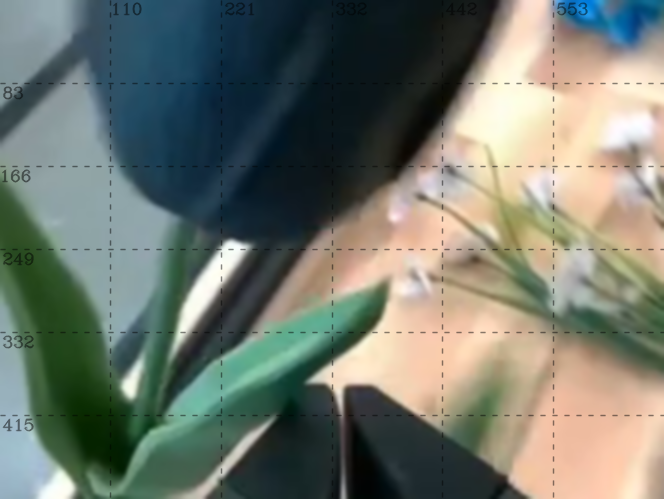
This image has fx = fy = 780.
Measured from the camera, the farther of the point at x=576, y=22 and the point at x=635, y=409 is the point at x=576, y=22.
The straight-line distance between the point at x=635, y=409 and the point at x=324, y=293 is 0.15 m.
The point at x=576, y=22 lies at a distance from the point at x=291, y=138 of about 0.45 m.
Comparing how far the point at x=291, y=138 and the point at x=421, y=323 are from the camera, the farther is the point at x=421, y=323.
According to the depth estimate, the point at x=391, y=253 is 0.41 m from the camera.
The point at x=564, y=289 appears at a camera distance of 0.37 m.
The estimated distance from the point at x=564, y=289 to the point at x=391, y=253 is 0.09 m.
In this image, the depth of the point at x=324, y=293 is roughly 0.40 m.
